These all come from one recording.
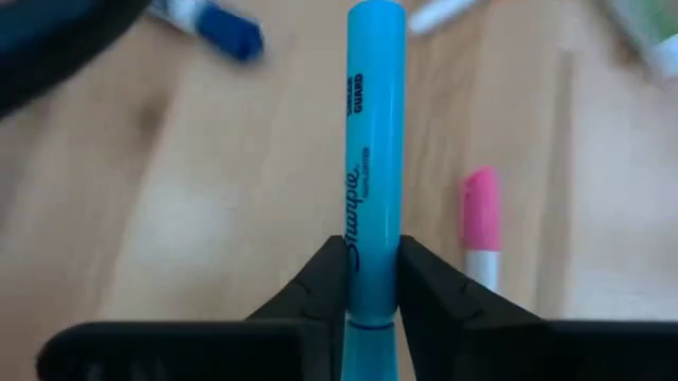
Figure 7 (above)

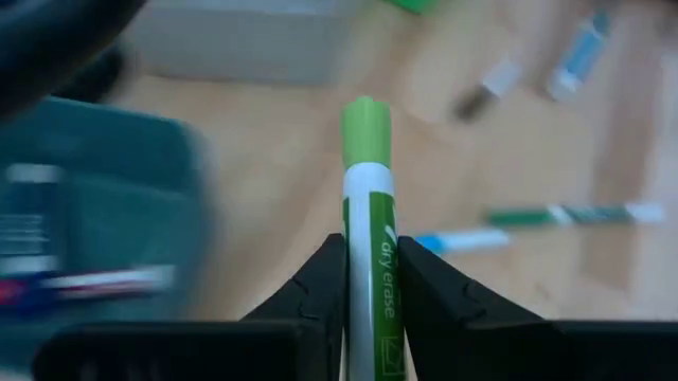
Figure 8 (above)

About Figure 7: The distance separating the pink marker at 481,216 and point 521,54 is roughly 9.0 cm.
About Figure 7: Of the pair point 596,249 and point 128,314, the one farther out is point 596,249.
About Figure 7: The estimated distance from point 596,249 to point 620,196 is 3.1 cm.
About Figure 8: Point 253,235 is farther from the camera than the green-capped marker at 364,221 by 15.2 cm.
